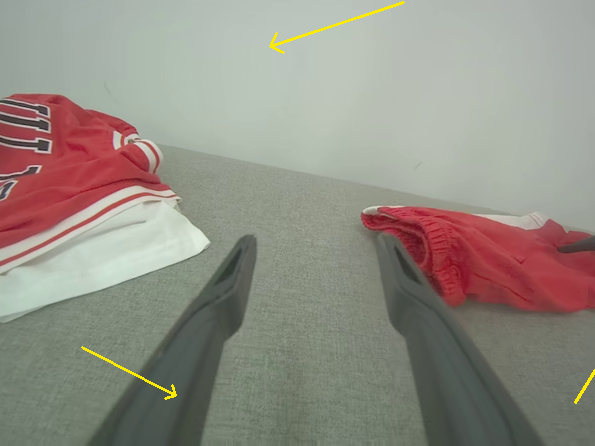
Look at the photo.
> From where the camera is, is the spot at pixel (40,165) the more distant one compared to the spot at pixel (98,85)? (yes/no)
No.
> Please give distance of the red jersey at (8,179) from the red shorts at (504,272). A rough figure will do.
Roughly 0.43 meters in a straight line.
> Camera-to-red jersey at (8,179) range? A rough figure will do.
It's 0.25 meters away.
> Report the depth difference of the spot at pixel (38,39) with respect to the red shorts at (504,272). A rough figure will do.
It's 0.24 meters farther away.
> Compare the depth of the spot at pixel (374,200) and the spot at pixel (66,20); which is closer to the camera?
The spot at pixel (374,200) sits closer.
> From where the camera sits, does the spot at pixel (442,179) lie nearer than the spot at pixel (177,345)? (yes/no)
No.
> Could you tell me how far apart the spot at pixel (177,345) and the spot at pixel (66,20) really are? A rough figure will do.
0.65 meters or so.
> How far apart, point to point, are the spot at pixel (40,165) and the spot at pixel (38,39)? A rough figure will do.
They're about 0.42 meters apart.
